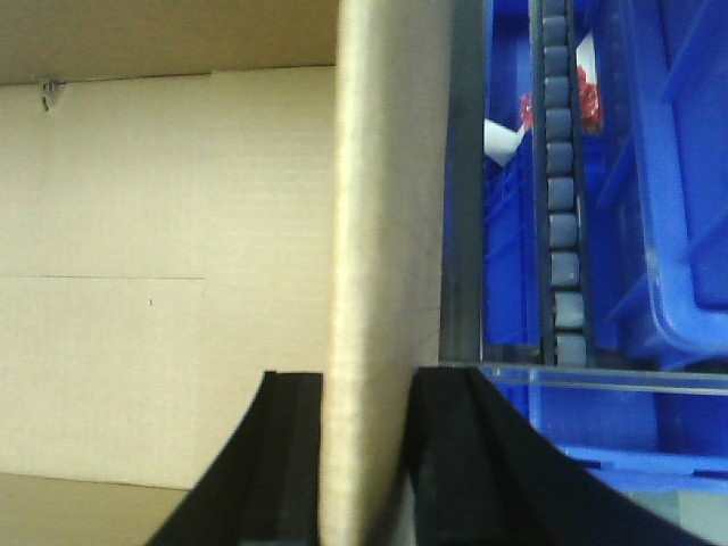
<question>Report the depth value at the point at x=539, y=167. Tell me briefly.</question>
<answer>Roughly 48.8 cm.</answer>
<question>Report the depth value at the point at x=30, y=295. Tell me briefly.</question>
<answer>Roughly 36.2 cm.</answer>
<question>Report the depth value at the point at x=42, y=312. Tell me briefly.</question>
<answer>Roughly 35.9 cm.</answer>
